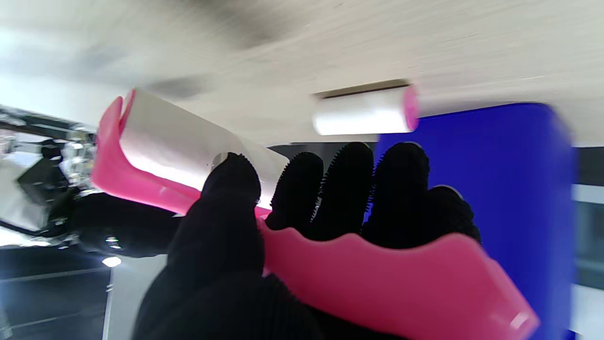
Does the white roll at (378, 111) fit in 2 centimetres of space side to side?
No.
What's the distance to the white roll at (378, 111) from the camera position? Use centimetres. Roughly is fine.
The depth of the white roll at (378, 111) is 24 centimetres.
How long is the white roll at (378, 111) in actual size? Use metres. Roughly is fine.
The longest measurement of the white roll at (378, 111) is around 0.11 metres.
